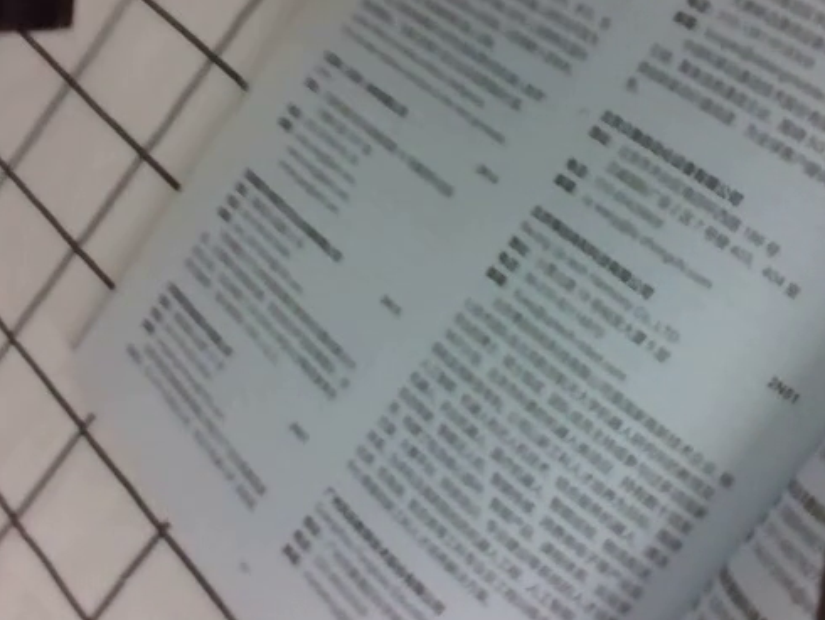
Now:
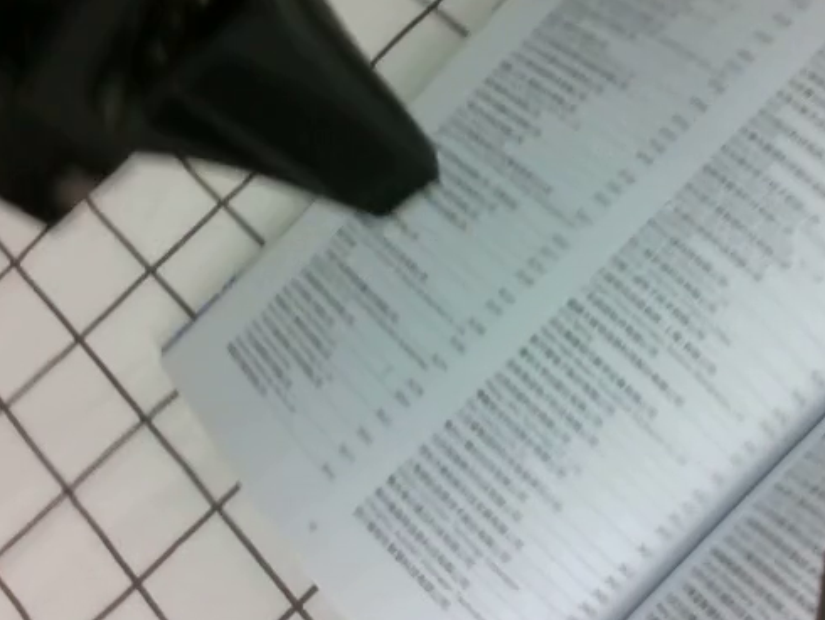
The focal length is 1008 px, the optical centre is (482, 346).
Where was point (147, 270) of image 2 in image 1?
[71, 244]
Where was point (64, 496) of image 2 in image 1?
[11, 525]
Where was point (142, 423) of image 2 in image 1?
[79, 432]
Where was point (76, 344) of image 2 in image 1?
[9, 344]
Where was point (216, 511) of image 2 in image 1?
[161, 536]
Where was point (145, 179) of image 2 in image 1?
[63, 137]
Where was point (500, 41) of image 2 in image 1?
out of view
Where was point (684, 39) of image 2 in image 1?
out of view
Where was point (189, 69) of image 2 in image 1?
out of view
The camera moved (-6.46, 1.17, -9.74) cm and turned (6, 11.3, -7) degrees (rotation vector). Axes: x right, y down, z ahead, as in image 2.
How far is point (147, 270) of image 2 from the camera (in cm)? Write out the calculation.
Same point in image 1: (71, 244)
Lens distortion: small
With the camera's turn undone = (71, 244) rotated by (-6, -11.3, 7) degrees = (-168, 278)
Parallax in x = -168 - 147 = -315 px
Pixels from centre = -168 - 482 = -650 px
Depth = (focal length * move right - pixels from centre * move ahead) / parallax = (1008 * (-6.46) - (-650) * (-9.74)) / (-315) = (-6511.68 - 6331) / (-315) = -12842.68 / (-315) = 40.8 cm
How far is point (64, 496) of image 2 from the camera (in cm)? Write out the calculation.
Same point in image 1: (11, 525)
Lens distortion: small
With the camera's turn undone = (11, 525) rotated by (-6, -11.3, 7) degrees = (-304, 585)
Parallax in x = -304 - 64 = -368 px
Pixels from centre = -304 - 482 = -786 px
Depth = (focal length * move right - pixels from centre * move ahead) / parallax = (1008 * (-6.46) - (-786) * (-9.74)) / (-368) = (-6511.68 - 7655.64) / (-368) = -14167.32 / (-368) = 38.5 cm
